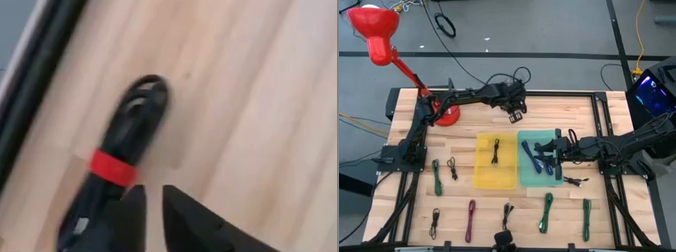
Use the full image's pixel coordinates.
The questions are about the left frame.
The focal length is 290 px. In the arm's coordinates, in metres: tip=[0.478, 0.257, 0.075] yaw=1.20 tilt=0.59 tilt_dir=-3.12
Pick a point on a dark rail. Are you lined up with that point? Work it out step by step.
Dark rail: at (12, 138)
Spot straight below the gripper: (174, 202)
Error right in the image ≈ -0.105 m
Error up in the image ≈ 0.042 m
Image right, in the arm's axes = (cos(yaw), sin(yaw)) = (cos(1.20), sin(1.20)) = (0.362, 0.932)
Image up, in the arm's axes = (-sin(yaw), cos(yaw)) = (-0.932, 0.362)
Move = error right · image right + error up · image up = -0.105 · (0.362, 0.932) + 0.042 · (-0.932, 0.362) = (-0.077, -0.083) m
New position = tip + move = (0.478, 0.257) + (-0.077, -0.083) = (0.401, 0.174) m
Distance to move = √((-0.077)² + (-0.083)²) = 0.113 m
Lined up (within 0.02 m)? 0.113 ≥ 0.02, so no
